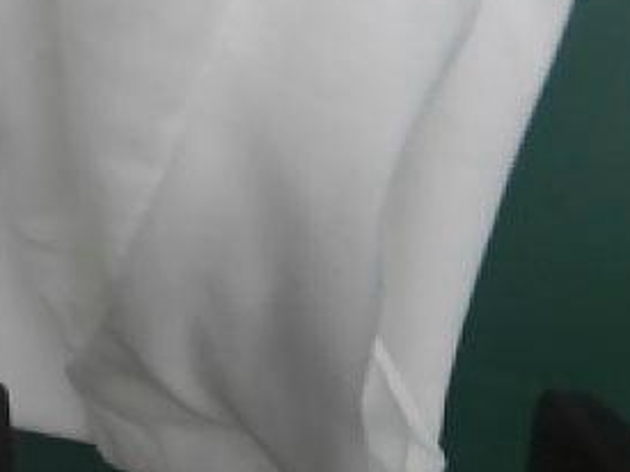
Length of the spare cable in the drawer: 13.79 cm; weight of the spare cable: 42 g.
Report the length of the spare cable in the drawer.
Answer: 13.79 cm
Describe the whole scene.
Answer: A piece of white, creased fabric fills most of the view, lying over a dark green surface. Dark shapes that look like gripper fingertips show at the lower left and lower right edges.
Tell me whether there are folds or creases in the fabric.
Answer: Yes, the fabric has visible folds and creases.
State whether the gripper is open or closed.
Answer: It looks open.
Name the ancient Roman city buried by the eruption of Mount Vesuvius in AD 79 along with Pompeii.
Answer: Herculaneum
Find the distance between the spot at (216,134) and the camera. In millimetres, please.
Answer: 146 millimeters
